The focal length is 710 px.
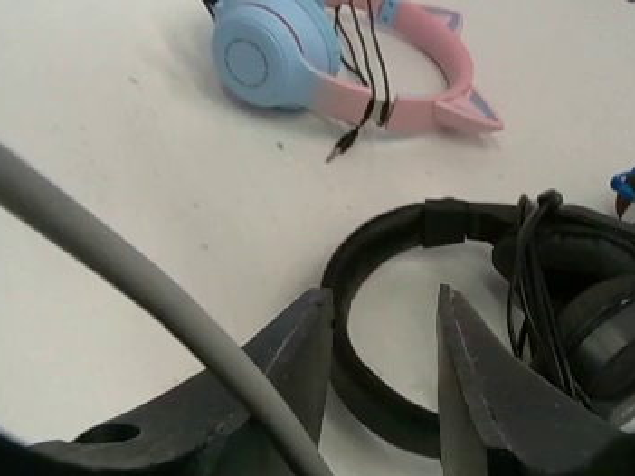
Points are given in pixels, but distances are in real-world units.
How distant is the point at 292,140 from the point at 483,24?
0.866 feet

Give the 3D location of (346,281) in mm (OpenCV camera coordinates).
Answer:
(16, 22, 370)

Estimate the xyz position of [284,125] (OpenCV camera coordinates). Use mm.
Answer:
(-21, -78, 498)

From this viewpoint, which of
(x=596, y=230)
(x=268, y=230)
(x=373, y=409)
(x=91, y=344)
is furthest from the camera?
(x=268, y=230)

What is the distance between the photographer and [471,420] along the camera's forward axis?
86 millimetres

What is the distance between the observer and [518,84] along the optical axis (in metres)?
0.574

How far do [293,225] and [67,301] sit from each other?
13.1 centimetres

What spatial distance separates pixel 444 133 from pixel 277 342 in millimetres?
424

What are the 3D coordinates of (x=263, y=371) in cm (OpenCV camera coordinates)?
(-0.7, 1.8, 9.9)

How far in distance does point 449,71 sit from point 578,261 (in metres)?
0.260

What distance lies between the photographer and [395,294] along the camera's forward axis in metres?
0.400

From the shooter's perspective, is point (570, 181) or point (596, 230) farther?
point (570, 181)

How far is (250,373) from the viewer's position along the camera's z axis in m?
0.089

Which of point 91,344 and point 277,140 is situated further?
point 277,140

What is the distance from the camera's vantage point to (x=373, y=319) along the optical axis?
386 millimetres

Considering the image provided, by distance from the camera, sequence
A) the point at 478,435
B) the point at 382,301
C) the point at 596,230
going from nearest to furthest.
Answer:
the point at 478,435
the point at 596,230
the point at 382,301

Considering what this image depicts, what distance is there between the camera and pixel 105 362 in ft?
1.161

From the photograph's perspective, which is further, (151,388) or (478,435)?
(151,388)

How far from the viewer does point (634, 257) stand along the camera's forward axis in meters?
0.331

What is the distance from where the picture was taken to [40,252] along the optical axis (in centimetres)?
39.8

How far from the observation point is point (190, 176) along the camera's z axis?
1.484 ft

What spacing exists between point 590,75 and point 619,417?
0.386m

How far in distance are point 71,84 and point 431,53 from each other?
0.274 meters
